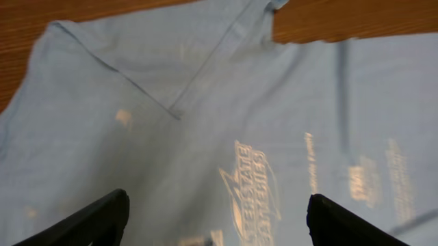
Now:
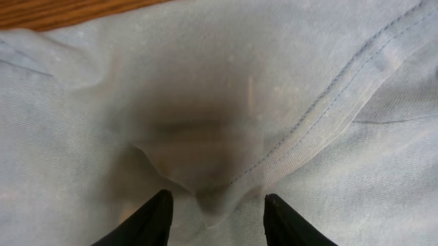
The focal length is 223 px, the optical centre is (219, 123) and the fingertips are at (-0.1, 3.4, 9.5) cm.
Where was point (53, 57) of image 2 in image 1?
[83, 34]
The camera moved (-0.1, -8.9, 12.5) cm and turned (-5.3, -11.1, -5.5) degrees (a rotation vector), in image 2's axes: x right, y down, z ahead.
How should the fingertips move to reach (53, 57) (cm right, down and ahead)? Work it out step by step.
Same point in image 1: (83, 34)
Lens distortion: small
Without the rotation = (83, 34) rotated by (5.3, 11.1, 5.5) degrees = (142, 8)
Parallax in x = 142 − 53 = 89 px
Pixels from centre = 142 − 219 = -77 px
Depth = (focal length × move right − pixels from centre × move ahead) / parallax = (223 × (-0.1) − (-77) × 12.5) / 89 = (-22.3 − (-962.5)) / 89 = 940.2 / 89 = 10.6 cm
Right of the camera = (x − centre x) × depth / focal length = (53 − 219) × 10.6 / 223 = -7.9 cm
Down from the camera = (y − centre y) × depth / focal length = (57 − 123) × 10.6 / 223 = -3.1 cm
Offset = (right, down, depth) − fingertips = (-7.9, -3.1, 10.6) − (-0.1, 3.4, 9.5) = (-7.8, -6.5, 1.1) cm
Would the fingertips close on that exact spot? no
